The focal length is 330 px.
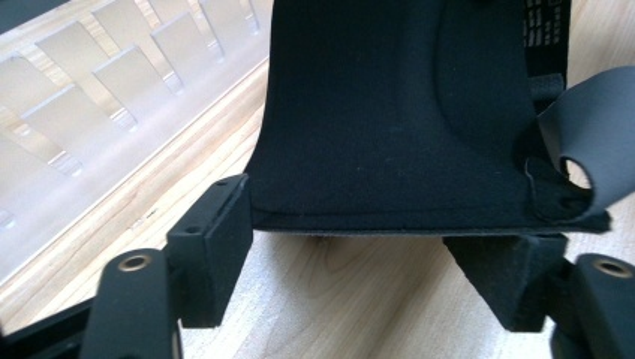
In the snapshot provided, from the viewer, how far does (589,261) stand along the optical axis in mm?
76

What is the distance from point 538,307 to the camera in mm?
86

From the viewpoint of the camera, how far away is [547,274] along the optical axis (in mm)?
82

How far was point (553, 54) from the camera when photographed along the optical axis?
178 mm

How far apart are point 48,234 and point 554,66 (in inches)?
11.84

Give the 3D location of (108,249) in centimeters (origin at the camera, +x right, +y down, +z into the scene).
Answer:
(-12.2, 4.1, 18.9)

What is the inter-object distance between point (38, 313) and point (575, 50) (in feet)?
1.357

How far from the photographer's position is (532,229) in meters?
0.080

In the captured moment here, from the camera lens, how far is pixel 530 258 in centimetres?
8.1

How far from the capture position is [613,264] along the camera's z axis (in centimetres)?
7.6

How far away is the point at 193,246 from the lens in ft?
0.266

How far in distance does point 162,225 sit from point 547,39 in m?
0.255

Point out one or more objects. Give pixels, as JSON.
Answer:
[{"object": "fabric", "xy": [390, 150]}]

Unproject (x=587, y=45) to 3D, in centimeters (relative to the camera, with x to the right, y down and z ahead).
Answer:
(23.3, -11.6, 27.8)
